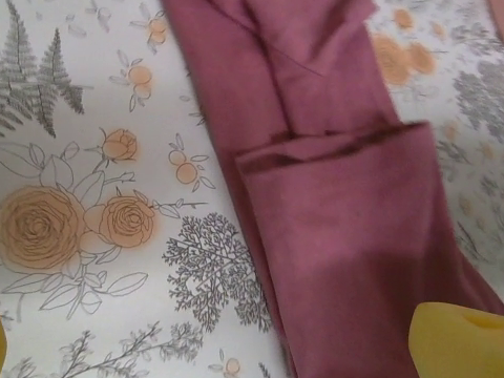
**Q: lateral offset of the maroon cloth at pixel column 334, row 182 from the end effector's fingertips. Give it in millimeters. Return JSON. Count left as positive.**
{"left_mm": -73}

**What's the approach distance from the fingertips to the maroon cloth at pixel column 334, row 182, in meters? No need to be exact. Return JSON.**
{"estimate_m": 0.13}

